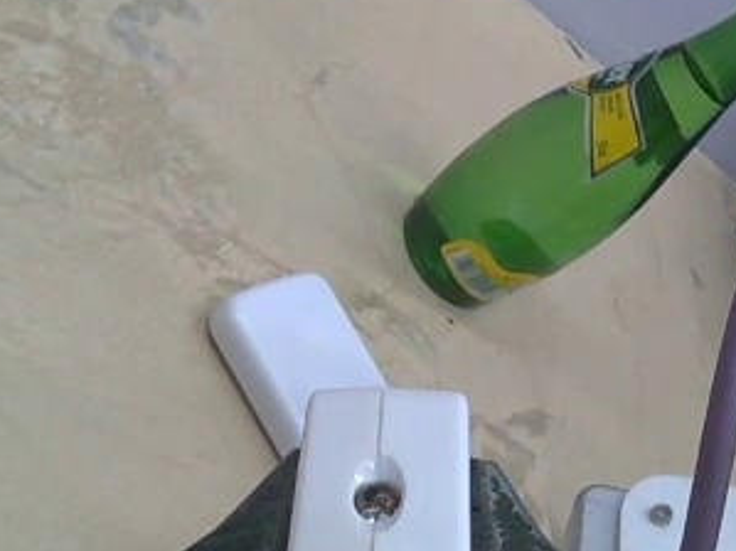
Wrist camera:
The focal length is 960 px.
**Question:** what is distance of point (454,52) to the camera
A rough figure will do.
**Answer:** 57 cm

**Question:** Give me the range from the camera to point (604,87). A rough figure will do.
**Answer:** 38 cm

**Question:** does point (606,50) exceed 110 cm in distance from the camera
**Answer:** no

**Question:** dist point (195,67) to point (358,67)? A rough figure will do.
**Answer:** 11 cm

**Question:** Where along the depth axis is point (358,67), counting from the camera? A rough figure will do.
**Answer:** 49 cm

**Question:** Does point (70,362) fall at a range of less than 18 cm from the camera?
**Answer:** no

